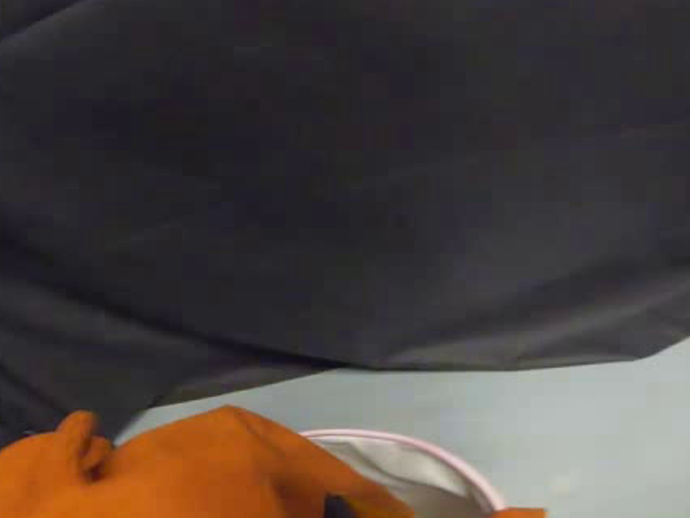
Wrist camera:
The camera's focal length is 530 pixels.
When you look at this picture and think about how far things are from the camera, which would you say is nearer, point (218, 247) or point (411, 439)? Point (411, 439).
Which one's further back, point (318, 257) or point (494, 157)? Point (318, 257).
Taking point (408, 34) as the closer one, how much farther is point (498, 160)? 14.5 cm.
